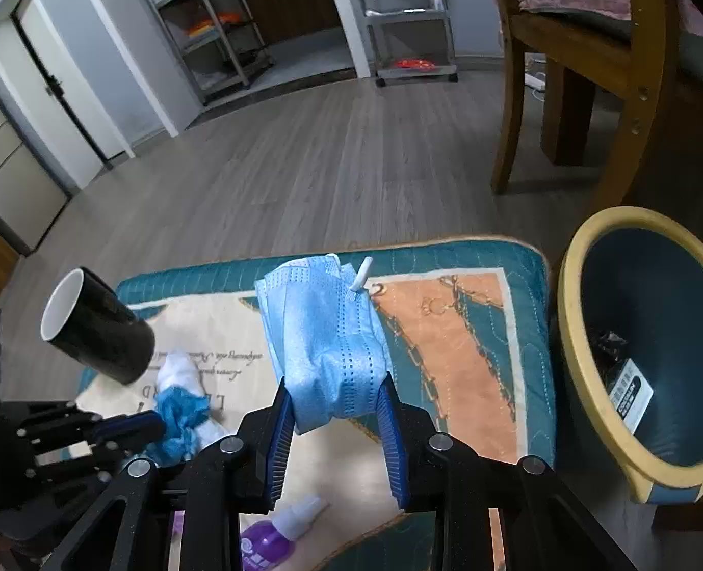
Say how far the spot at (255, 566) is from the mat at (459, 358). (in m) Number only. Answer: 0.204
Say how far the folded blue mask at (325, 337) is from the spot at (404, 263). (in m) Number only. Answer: 0.167
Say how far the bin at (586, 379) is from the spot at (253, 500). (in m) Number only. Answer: 0.198
